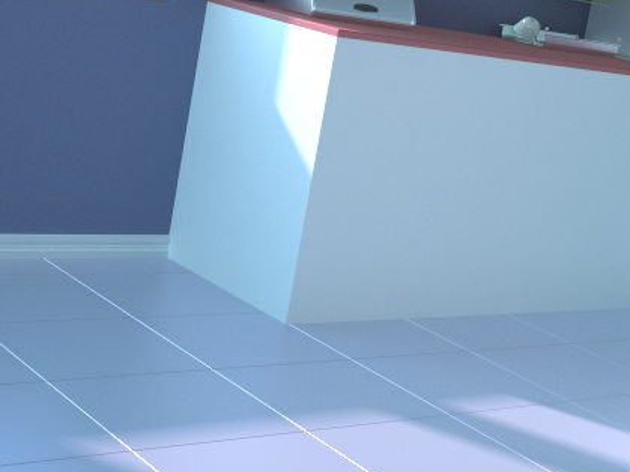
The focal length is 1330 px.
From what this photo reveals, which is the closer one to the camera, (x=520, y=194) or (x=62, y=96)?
(x=62, y=96)

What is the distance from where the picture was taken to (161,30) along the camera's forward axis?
3620 millimetres

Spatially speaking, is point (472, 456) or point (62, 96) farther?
point (62, 96)

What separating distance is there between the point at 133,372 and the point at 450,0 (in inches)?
74.0

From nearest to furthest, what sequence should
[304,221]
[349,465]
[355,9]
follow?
[349,465], [304,221], [355,9]

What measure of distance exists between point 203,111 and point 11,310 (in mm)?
856

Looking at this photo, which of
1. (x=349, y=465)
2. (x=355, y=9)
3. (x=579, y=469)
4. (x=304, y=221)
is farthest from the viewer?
(x=355, y=9)

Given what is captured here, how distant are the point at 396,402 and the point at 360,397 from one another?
0.26 feet

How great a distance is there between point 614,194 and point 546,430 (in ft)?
4.18

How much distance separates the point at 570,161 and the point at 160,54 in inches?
47.8

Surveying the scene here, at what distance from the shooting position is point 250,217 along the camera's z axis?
3502 mm

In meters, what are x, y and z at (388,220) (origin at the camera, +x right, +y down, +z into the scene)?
(0.19, -0.04, 3.48)

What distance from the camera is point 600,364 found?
350 cm

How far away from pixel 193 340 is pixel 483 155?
1002mm

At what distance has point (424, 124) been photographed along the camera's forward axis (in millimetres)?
3462

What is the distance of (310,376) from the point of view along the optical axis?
3.01 meters

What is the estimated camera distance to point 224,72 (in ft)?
11.8

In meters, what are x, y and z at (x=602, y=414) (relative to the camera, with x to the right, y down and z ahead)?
(0.67, 0.41, 3.09)

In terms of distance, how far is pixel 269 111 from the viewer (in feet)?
11.3

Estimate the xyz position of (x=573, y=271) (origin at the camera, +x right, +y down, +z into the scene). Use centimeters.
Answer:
(78, 11, 398)

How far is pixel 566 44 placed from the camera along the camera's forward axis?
13.8 feet

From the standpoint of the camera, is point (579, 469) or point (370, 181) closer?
point (579, 469)

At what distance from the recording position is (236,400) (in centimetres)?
278
